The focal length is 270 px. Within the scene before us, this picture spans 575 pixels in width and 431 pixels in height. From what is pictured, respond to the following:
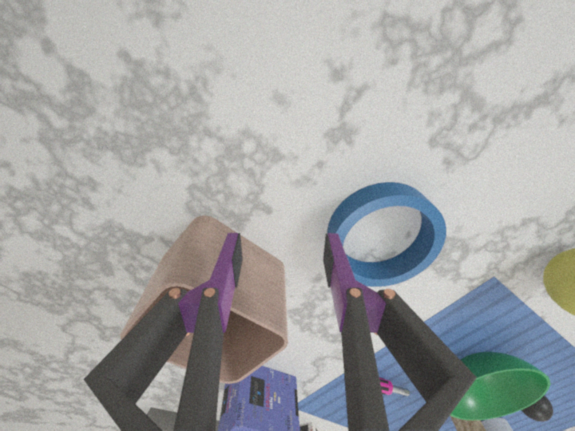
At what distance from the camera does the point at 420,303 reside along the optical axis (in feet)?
0.983

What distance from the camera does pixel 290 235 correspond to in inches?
9.65

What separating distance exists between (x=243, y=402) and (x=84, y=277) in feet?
0.699

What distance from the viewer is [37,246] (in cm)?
24.0

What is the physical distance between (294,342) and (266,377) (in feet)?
0.204

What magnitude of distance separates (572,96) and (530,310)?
0.240m

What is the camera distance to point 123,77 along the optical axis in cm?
17.5

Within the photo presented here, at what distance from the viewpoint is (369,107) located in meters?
0.191

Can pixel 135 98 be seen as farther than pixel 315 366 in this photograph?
No

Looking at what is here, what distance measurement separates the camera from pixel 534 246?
0.263 m

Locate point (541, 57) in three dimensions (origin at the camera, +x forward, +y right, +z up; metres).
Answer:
(0.179, 0.168, 0.104)

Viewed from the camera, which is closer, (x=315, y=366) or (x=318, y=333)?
(x=318, y=333)

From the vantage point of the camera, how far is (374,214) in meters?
0.237

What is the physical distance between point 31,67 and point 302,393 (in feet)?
1.481

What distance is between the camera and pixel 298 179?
217 millimetres

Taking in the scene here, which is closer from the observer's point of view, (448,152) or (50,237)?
(448,152)

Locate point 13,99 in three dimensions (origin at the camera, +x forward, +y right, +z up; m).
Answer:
(0.179, -0.182, 0.077)
